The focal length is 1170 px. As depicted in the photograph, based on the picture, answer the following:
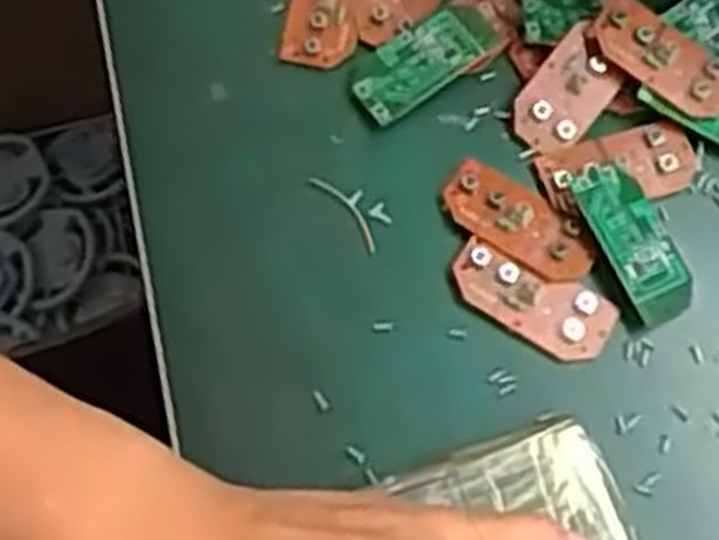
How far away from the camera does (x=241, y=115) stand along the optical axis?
0.463 m

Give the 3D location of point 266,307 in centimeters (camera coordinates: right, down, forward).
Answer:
(-3.4, 1.3, 44.1)

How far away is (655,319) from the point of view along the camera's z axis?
0.437 metres

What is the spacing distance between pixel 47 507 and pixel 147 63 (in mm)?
200

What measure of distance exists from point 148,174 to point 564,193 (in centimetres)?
16.0

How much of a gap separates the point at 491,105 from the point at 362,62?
0.054m

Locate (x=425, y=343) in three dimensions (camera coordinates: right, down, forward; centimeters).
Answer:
(2.4, 2.6, 43.5)

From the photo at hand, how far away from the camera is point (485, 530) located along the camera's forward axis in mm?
366

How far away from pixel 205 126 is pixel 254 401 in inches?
4.31

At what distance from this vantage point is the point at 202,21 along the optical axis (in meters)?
0.470

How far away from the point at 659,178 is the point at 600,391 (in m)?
0.087

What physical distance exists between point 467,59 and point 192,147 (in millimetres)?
114

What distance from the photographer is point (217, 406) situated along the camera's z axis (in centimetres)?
43.0

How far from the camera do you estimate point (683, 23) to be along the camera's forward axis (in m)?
0.465

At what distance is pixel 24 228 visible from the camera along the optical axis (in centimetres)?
115.2

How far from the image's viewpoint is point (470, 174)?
1.485 feet

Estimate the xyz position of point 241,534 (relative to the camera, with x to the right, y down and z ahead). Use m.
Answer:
(-0.033, 0.072, 0.335)

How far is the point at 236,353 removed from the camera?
1.427 ft
